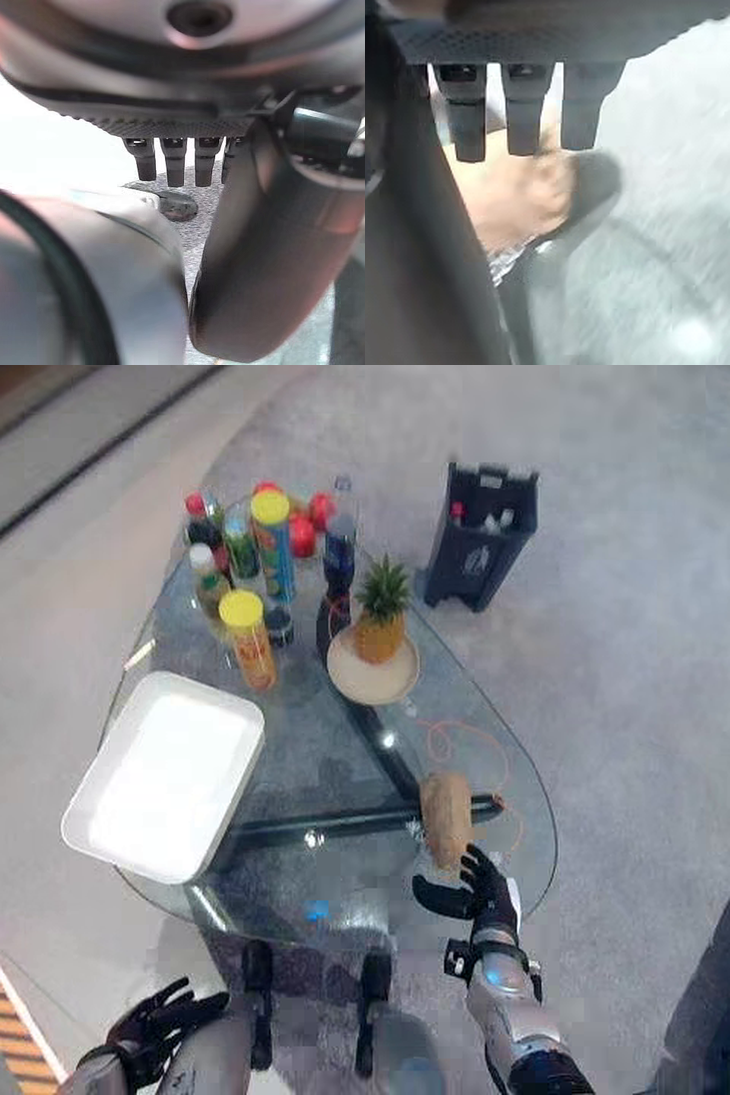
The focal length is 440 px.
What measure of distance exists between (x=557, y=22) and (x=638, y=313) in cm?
61.2

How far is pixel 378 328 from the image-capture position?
6.5 cm

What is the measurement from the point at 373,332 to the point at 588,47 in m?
0.057

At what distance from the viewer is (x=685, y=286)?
2.002ft

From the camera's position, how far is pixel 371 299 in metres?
0.062

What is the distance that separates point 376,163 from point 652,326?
2.021ft

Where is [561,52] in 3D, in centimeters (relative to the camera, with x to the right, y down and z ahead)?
(0.2, -2.2, 7.5)

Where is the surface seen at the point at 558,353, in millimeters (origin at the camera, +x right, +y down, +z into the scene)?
(14, 255, 661)

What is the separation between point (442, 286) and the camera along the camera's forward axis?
0.069m

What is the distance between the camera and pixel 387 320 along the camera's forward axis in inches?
2.57

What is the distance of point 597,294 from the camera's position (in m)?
0.654

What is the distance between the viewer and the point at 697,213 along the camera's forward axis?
0.619 m

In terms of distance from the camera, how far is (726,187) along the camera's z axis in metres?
0.612

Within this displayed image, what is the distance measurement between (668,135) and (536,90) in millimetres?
568

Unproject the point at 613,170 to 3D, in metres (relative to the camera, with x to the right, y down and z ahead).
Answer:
(0.095, -0.019, 0.671)

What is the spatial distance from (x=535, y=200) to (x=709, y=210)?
13.97 inches

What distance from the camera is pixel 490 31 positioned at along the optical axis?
0.066 meters

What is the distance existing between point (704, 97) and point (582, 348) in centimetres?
39.3
